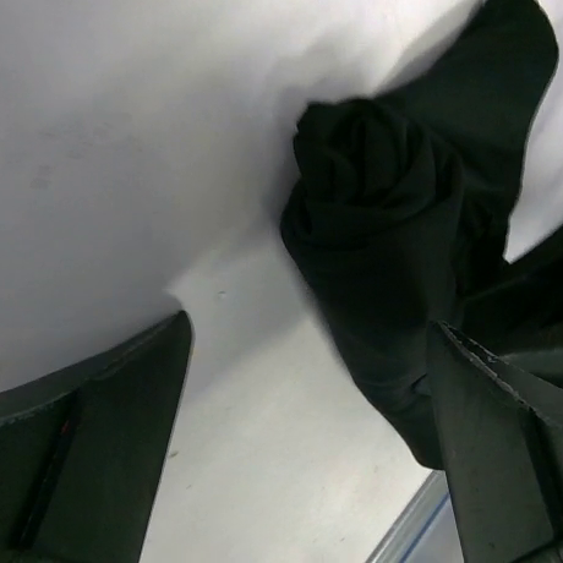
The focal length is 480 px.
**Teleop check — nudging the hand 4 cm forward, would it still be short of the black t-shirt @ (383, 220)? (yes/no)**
no

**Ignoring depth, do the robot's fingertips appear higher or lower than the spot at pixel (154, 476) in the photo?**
higher

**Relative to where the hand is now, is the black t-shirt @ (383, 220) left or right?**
right

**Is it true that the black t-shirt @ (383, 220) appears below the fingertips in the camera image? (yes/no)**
no

